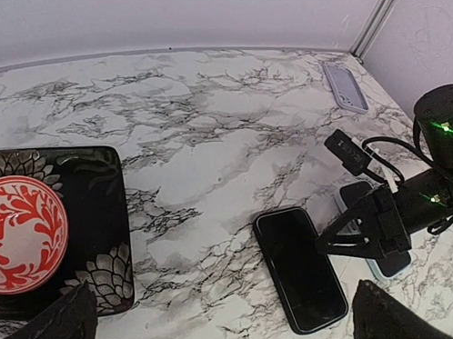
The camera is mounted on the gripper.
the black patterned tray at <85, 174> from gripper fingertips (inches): 11.2
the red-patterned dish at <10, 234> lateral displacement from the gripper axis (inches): left by 8.4
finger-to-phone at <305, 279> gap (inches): 10.2
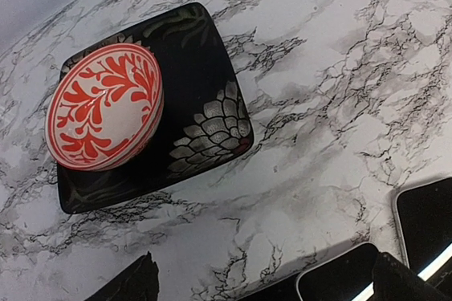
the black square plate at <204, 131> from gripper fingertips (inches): 6.1
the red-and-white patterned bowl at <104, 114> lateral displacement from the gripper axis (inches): left by 5.9
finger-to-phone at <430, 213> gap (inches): 6.6
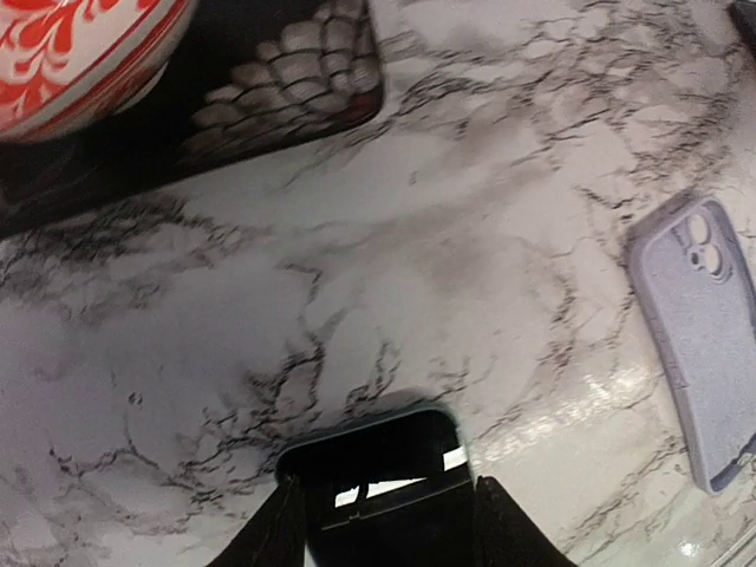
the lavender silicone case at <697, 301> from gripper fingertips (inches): 6.9
